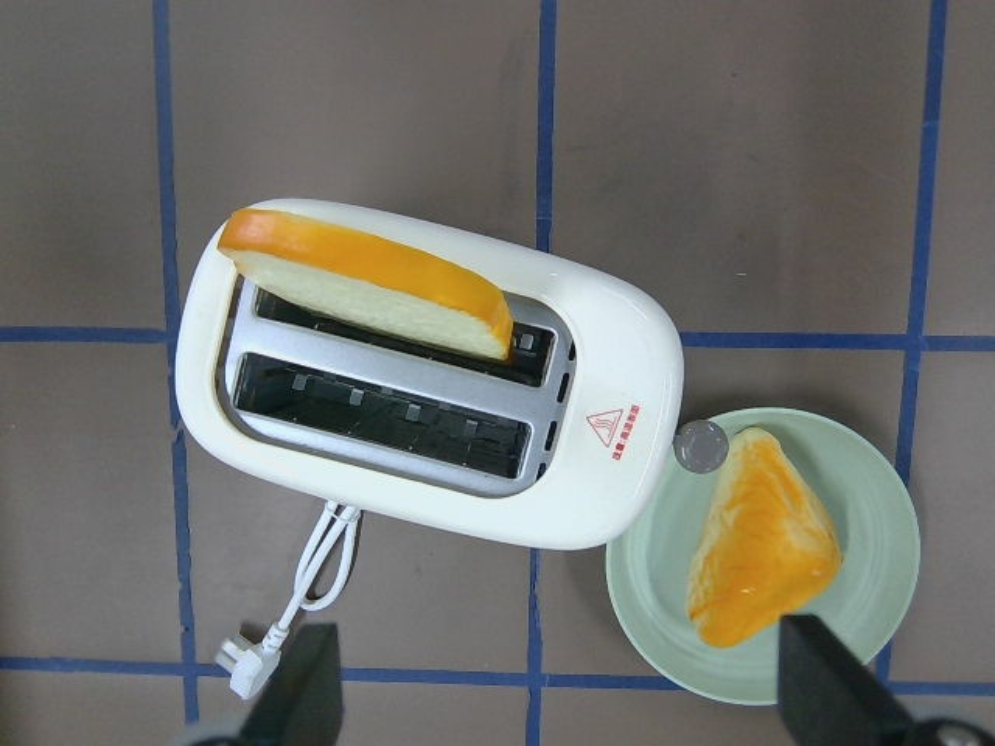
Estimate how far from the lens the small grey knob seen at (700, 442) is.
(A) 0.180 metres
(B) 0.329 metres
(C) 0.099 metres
B
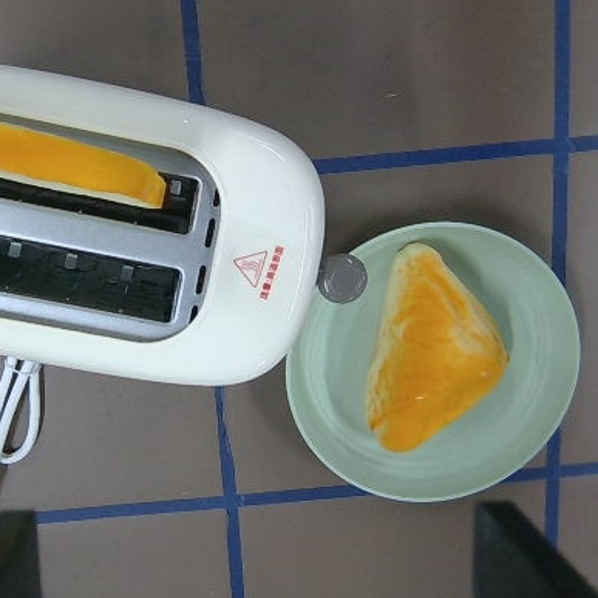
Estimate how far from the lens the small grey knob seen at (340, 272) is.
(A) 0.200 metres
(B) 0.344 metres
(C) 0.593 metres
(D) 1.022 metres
B
